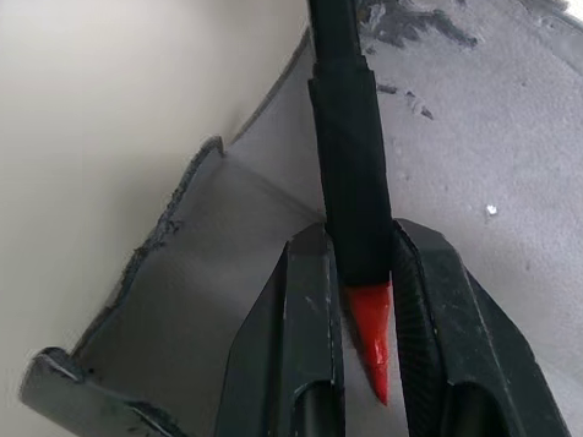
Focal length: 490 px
> Compute the depth of the surface at [372, 200] in camera coordinates. Use cm. Just the number.
9.3
> Depth to the surface at [1, 25], please. Use cm. Just the number.
10.5
> how far away is the surface at [105, 55] from the camera in this shot
Use cm. Just the number.
10.6
